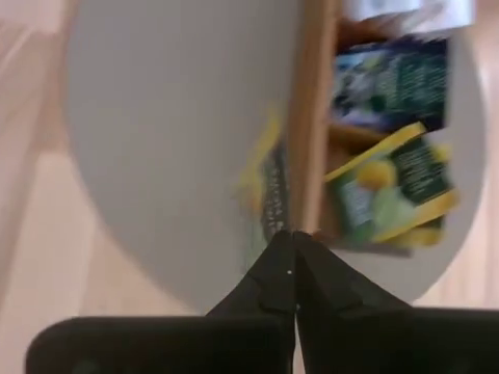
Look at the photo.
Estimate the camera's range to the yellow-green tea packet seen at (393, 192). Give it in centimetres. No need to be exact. roughly 21 cm
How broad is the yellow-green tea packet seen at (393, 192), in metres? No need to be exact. roughly 0.07 m
